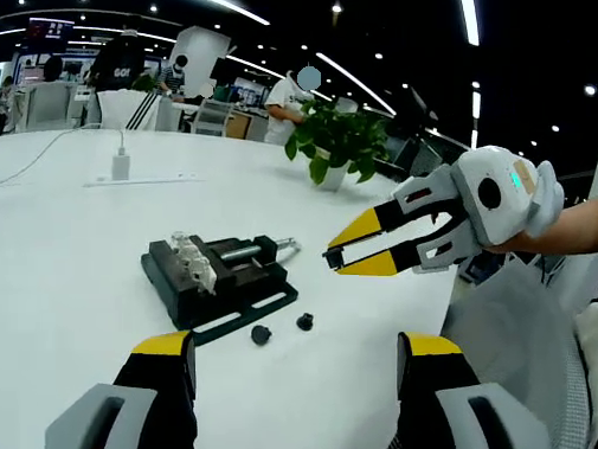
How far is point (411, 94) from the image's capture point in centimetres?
187.4

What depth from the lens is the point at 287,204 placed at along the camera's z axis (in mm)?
593

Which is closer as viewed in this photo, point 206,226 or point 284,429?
point 284,429

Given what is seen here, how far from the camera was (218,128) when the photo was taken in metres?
3.262

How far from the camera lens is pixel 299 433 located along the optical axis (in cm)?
14.4

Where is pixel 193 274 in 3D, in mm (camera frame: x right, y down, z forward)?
(-96, 45, 211)

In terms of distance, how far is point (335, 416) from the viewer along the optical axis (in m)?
0.166

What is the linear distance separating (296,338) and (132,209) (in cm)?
32.2

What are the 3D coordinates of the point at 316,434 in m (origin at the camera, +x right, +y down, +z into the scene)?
(0.015, 0.165, 0.146)

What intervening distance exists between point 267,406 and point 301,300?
0.150 metres

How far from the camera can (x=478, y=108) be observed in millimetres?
3694

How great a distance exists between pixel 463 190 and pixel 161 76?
4685 mm

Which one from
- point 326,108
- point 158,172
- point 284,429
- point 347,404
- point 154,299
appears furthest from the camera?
point 326,108

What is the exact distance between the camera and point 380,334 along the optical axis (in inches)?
11.06

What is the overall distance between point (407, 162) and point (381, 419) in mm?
2099

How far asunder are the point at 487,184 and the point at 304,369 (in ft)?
0.715

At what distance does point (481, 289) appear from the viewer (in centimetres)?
35.8

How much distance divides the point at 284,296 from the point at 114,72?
2.522 m

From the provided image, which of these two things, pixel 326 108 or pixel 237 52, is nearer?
pixel 326 108

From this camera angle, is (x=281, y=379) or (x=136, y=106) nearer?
(x=281, y=379)

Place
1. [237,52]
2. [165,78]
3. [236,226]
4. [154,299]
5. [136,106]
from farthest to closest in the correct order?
1. [237,52]
2. [165,78]
3. [136,106]
4. [236,226]
5. [154,299]

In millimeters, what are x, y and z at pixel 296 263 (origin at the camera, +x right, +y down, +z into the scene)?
(-3, 58, 371)

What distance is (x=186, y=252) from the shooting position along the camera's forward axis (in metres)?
0.225
